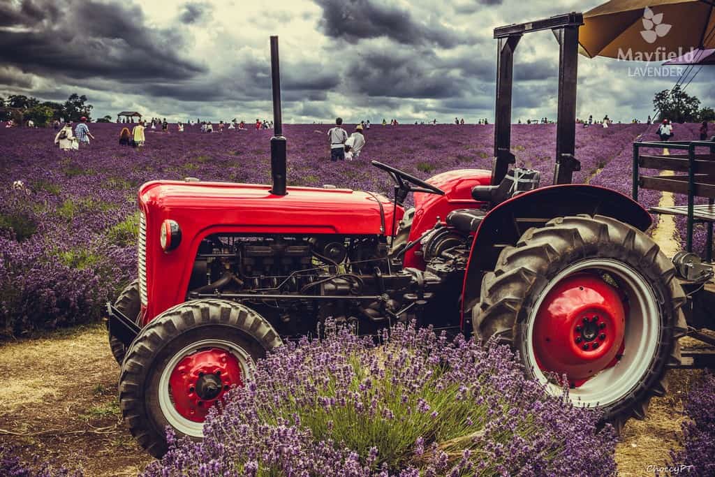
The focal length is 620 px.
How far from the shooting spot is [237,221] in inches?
139

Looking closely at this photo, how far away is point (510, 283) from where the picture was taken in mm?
3225

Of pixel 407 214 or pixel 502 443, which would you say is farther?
pixel 407 214

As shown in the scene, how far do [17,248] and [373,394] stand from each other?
16.8 ft

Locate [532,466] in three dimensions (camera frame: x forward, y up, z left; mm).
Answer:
(2322, -859, -660)

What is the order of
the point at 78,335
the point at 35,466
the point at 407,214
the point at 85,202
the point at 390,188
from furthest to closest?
the point at 390,188
the point at 85,202
the point at 78,335
the point at 407,214
the point at 35,466

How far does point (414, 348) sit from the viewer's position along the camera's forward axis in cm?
309

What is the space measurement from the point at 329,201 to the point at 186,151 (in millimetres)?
24660

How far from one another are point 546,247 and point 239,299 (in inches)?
68.8

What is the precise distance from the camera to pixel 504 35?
4105 mm

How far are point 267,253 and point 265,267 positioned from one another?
0.10 m

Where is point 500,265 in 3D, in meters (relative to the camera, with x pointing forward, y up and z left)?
(3.34, -0.15, -0.78)

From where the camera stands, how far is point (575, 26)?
3.48m

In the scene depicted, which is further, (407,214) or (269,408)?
(407,214)

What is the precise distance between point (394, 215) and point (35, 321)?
12.5ft

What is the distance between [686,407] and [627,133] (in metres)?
46.3

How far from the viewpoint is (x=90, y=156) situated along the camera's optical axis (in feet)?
69.2

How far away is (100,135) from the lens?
126 ft

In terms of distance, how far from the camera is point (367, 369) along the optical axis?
271 centimetres

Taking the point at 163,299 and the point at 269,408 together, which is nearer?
the point at 269,408

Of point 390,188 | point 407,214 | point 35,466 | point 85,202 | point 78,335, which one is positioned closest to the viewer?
point 35,466

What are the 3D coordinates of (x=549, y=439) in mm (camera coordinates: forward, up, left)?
(2494, -815, -777)

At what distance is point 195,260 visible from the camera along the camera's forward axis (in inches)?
144
